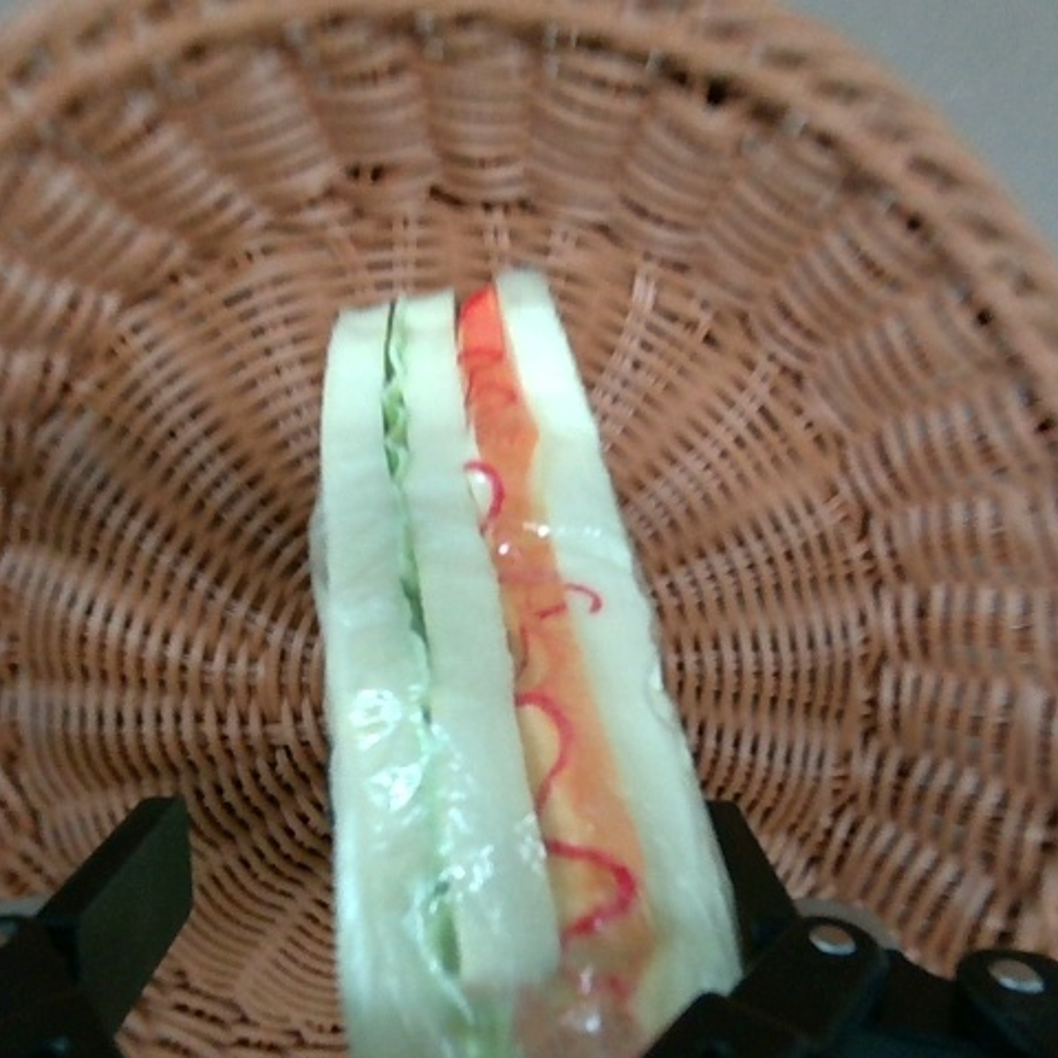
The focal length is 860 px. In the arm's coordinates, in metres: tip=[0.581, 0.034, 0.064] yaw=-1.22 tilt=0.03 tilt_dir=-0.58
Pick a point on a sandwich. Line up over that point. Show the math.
Sandwich: at (508, 662)
Where the gripper would land: (455, 723)
Offset right in the image ≈ 0.011 m
Offset up in the image ≈ 0.042 m
Image right, in the arm's axes = (cos(yaw), sin(yaw)) = (cos(-1.22), sin(-1.22)) = (0.344, -0.939)
Image up, in the arm's axes = (-sin(yaw), cos(yaw)) = (0.939, 0.344)
Move = offset right * image right + offset up * image up = 0.011 * (0.344, -0.939) + 0.042 * (0.939, 0.344) = (0.043, 0.004) m
Target = tip + move = (0.581, 0.034) + (0.043, 0.004) = (0.624, 0.038) m
Distance to move = sqrt(0.043^2 + 0.004^2) = 0.043 m
Lined up before the move (within 0.02 m)? 0.043 >= 0.02, so no
